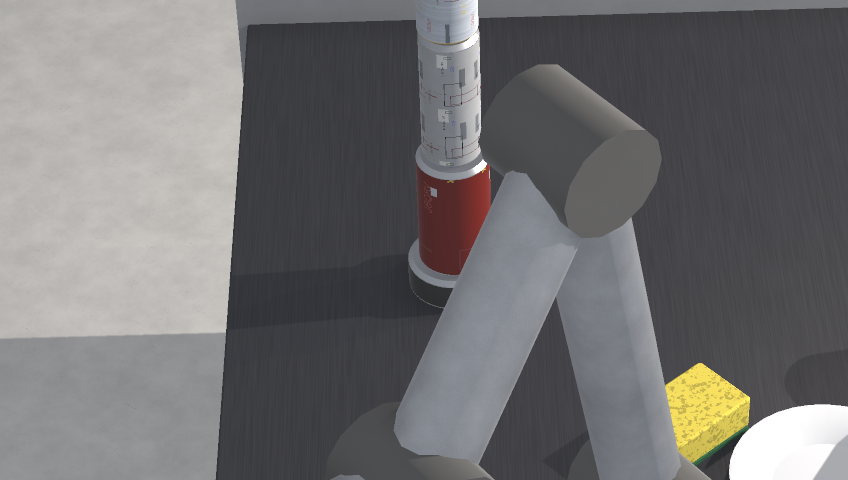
1. Is the spot at (577,413) or is the spot at (23,335) the farther one from the camera?
the spot at (23,335)
2. What is the depth value of the spot at (302,44) (cm)?
Roughly 272cm.
3. The can seen at (450,101) is how far from the camera (cm)?
Its depth is about 226cm.
4. How distant is the spot at (581,291) from the can seen at (450,101) (cm)?
About 45cm, straight-line.
